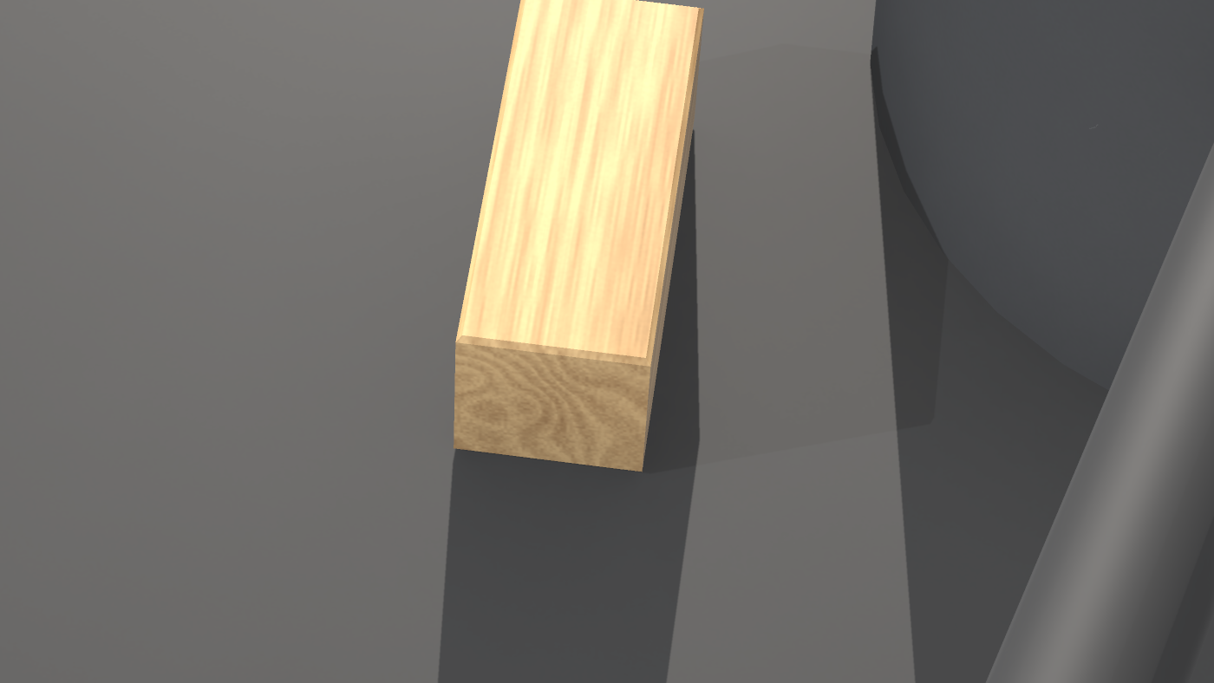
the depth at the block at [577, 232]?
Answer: 60.0 cm
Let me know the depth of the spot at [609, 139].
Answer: 61.2 cm
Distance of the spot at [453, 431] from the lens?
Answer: 61.1 cm
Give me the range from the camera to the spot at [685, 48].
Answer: 62.5 cm
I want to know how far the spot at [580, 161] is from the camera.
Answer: 60.9 cm
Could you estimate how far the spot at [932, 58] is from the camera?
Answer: 61.4 cm
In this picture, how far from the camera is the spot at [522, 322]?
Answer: 58.9 cm
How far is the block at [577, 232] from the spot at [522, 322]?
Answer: 2.0 cm
